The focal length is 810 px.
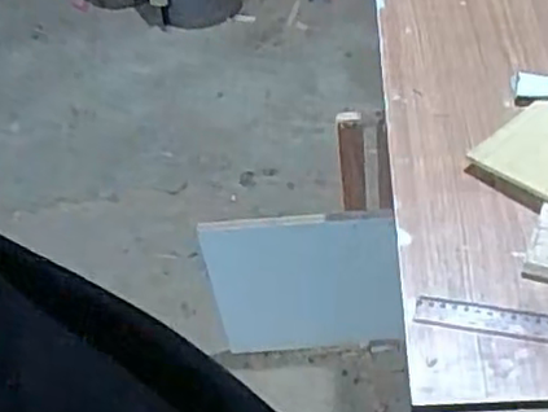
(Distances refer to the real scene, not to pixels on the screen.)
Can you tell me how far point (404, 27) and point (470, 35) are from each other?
0.08 meters

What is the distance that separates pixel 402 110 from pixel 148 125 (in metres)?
1.36

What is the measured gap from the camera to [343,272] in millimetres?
1420

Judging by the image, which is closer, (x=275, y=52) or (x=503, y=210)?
(x=503, y=210)

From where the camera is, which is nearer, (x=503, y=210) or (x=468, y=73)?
(x=503, y=210)

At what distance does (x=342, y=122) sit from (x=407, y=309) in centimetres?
54.2

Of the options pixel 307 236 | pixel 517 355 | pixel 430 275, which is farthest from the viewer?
pixel 307 236

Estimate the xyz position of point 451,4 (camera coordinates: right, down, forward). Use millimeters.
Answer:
(224, -253, 1014)

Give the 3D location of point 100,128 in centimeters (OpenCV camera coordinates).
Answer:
(-46.4, -20.6, 223.9)

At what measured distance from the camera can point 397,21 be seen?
100.4cm

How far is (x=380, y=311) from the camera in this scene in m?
1.48

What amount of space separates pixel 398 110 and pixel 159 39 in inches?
68.28

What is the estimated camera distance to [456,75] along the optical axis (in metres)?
0.90

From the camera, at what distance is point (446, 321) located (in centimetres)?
67.3

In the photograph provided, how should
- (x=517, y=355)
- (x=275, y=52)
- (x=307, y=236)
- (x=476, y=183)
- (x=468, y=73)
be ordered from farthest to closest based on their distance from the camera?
(x=275, y=52)
(x=307, y=236)
(x=468, y=73)
(x=476, y=183)
(x=517, y=355)

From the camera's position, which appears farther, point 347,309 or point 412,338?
point 347,309

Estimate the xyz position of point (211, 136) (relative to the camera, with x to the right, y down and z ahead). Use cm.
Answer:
(-15.5, -17.5, 208.0)

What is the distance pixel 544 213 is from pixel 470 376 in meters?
0.18

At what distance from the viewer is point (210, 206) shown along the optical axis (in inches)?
76.31

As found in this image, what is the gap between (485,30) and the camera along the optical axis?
96.0 cm

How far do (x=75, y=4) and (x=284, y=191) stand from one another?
1.20 meters

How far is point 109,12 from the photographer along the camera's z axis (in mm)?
2626

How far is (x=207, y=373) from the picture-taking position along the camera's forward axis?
31.9 cm
